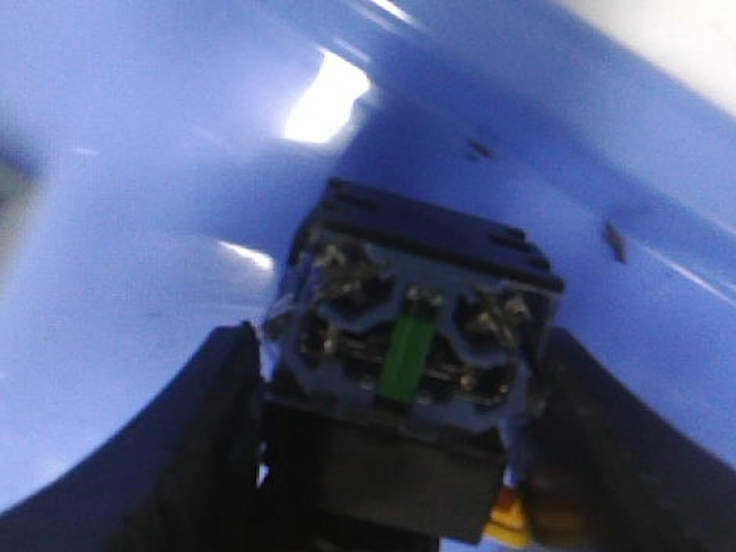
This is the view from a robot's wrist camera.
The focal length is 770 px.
<question>How far is the spot at (90, 431) from where the picture was taken?</question>
<answer>6.8 in</answer>
<question>Looking at this photo, what's the depth of the spot at (527, 412)?</question>
<answer>4.2 in</answer>
<question>In this picture, how far from the camera is the spot at (499, 107)?</question>
<answer>5.3 in</answer>
<question>Camera distance of the spot at (0, 27)?</question>
<answer>5.6 in</answer>
<question>Please tell me the depth of the spot at (700, 494) as seen from the camera.</question>
<answer>3.0 in</answer>
<question>How do the spot at (30, 537) and the spot at (261, 151) compare, which is closer to the camera?</question>
<answer>the spot at (30, 537)</answer>
